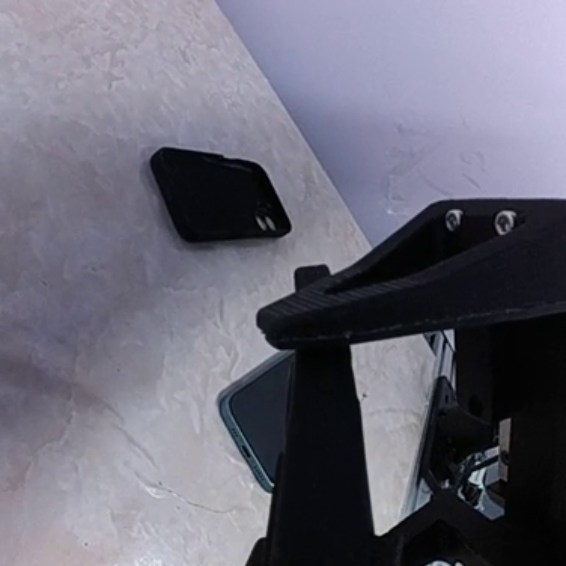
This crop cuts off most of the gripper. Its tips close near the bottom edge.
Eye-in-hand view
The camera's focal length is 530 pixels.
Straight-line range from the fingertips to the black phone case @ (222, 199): 14.0 inches.
